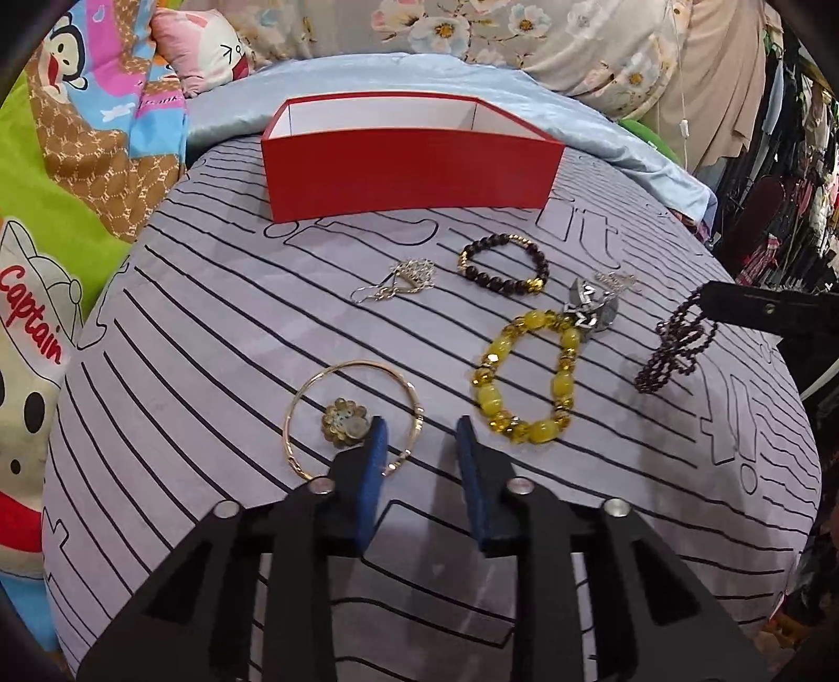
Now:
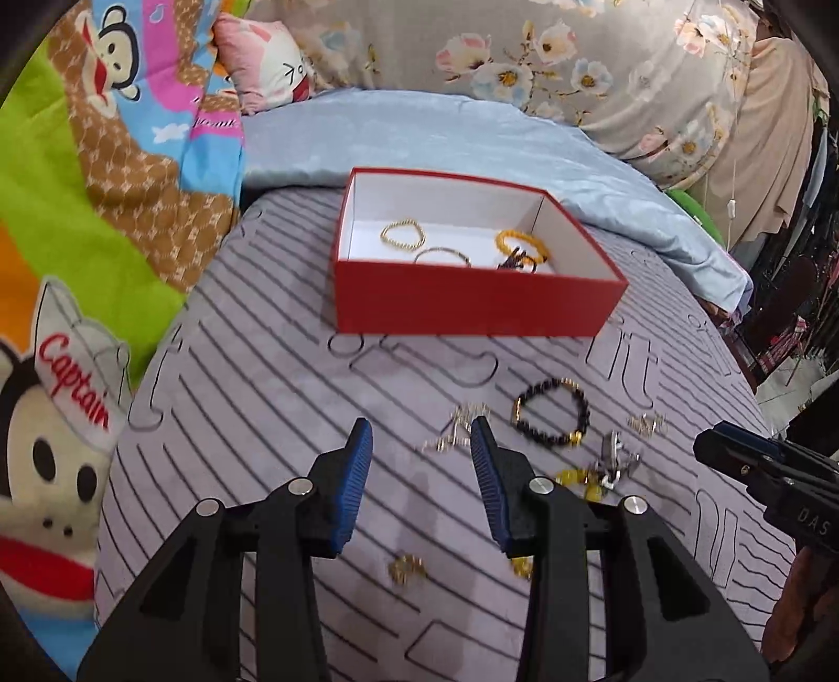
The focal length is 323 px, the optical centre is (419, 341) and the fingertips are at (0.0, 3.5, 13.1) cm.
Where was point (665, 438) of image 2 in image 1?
[641, 295]
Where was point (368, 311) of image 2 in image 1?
[301, 192]
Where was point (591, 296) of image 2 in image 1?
[530, 158]
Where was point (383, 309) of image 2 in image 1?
[316, 188]
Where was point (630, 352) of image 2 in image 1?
[585, 223]
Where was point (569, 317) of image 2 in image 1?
[510, 182]
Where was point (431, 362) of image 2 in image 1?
[367, 229]
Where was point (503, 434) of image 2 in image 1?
[449, 285]
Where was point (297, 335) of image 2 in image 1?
[235, 231]
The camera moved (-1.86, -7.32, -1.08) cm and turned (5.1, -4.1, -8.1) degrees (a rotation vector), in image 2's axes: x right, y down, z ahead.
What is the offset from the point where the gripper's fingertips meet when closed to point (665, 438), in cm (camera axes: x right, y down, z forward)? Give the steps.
Same point in image 1: (641, 295)
Lens distortion: too large to triangulate
Depth ~ 20.5 cm
Right of the camera ~ 20.7 cm
Down from the camera ~ 8.2 cm
From the fingertips = (right, down, depth) - fingertips = (20.7, 8.2, 20.5) - (0.0, 3.5, 13.1) = (20.7, 4.7, 7.4) cm
Between the fingers? no
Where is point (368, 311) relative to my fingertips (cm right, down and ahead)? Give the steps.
Same point in image 1: (301, 192)
Lens distortion: too large to triangulate
Depth ~ 21.5 cm
Right of the camera = (x - centre x) * depth / focal length = (368 - 419) * 21.5 / 323 = -3.4 cm
Down from the camera = (y - centre y) * depth / focal length = (311 - 341) * 21.5 / 323 = -2.0 cm
From the fingertips = (right, down, depth) - fingertips = (-3.4, -2.0, 21.5) - (0.0, 3.5, 13.1) = (-3.4, -5.5, 8.4) cm
Between the fingers? no
